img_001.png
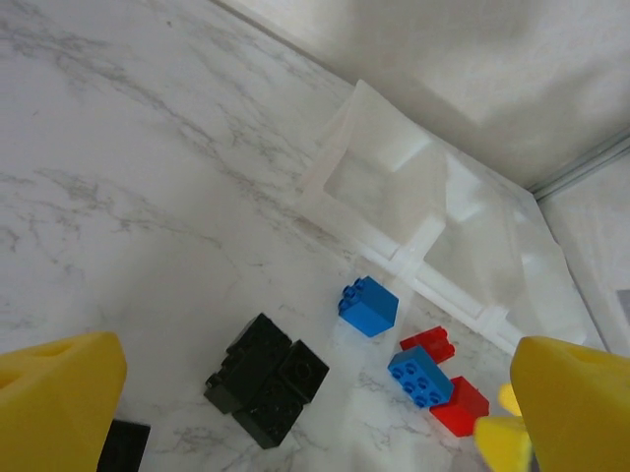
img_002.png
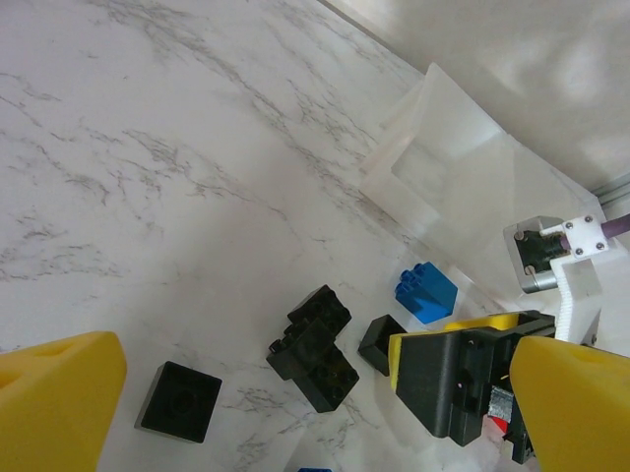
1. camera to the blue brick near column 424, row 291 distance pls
The estimated depth of the blue brick near column 424, row 291 from the camera is 31.9 centimetres.
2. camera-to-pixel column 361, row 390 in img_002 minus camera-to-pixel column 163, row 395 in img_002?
The depth of pixel column 361, row 390 in img_002 minus the depth of pixel column 163, row 395 in img_002 comes out to 9.1 centimetres.
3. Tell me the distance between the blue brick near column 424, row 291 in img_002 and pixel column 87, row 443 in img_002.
Measured point to point, the blue brick near column 424, row 291 in img_002 and pixel column 87, row 443 in img_002 are 27.6 centimetres apart.
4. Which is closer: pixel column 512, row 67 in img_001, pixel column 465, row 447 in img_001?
Of pixel column 512, row 67 in img_001 and pixel column 465, row 447 in img_001, the camera is closer to pixel column 465, row 447 in img_001.
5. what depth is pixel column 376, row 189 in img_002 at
Along the camera's viewing axis, pixel column 376, row 189 in img_002 is 33.9 centimetres out.
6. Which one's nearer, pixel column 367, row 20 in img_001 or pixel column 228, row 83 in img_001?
Checking pixel column 367, row 20 in img_001 against pixel column 228, row 83 in img_001, the one with less depth is pixel column 228, row 83 in img_001.
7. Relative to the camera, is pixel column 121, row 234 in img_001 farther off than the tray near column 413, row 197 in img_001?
no
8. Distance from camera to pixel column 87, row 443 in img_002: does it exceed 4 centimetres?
yes
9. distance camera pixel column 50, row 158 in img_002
The depth of pixel column 50, row 158 in img_002 is 23.2 centimetres.
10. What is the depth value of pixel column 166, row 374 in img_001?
From the lens, pixel column 166, row 374 in img_001 is about 23.7 centimetres away.
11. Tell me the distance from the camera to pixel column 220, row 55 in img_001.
Relative to the camera, pixel column 220, row 55 in img_001 sits at a depth of 43.4 centimetres.
